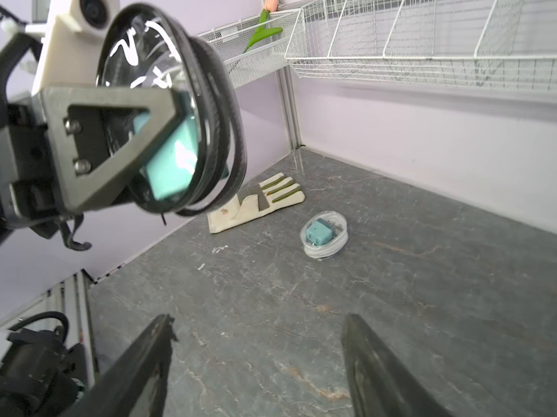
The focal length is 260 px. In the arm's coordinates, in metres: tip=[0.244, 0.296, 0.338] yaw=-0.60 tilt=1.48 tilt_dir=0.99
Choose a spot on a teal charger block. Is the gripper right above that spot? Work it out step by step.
Teal charger block: pixel (172, 162)
Spot straight below the gripper: below the image
Offset right in the image ≈ -0.033 m
Offset up in the image ≈ 0.060 m
Image right, in the arm's axes = (cos(yaw), sin(yaw)) = (cos(-0.60), sin(-0.60)) = (0.825, -0.565)
Image up, in the arm's axes = (-sin(yaw), cos(yaw)) = (0.565, 0.825)
Move = offset right × image right + offset up × image up = -0.033 × (0.825, -0.565) + 0.060 × (0.565, 0.825) = (0.007, 0.068) m
Target = tip + move = (0.244, 0.296) + (0.007, 0.068) = (0.251, 0.364) m
Length of the move = √(0.007² + 0.068²) = 0.068 m
Lined up (within 0.02 m)? 0.068 ≥ 0.02, so no
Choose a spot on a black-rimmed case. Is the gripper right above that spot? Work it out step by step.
Black-rimmed case: pixel (227, 125)
Spot straight below the gripper: below the image
Offset right in the image ≈ -0.002 m
Offset up in the image ≈ 0.064 m
Image right, in the arm's axes = (cos(yaw), sin(yaw)) = (cos(-0.60), sin(-0.60)) = (0.825, -0.565)
Image up, in the arm's axes = (-sin(yaw), cos(yaw)) = (0.565, 0.825)
Move = offset right × image right + offset up × image up = -0.002 × (0.825, -0.565) + 0.064 × (0.565, 0.825) = (0.035, 0.054) m
Target = tip + move = (0.244, 0.296) + (0.035, 0.054) = (0.279, 0.350) m
Length of the move = √(0.035² + 0.054²) = 0.064 m
Lined up (within 0.02 m)? 0.064 ≥ 0.02, so no
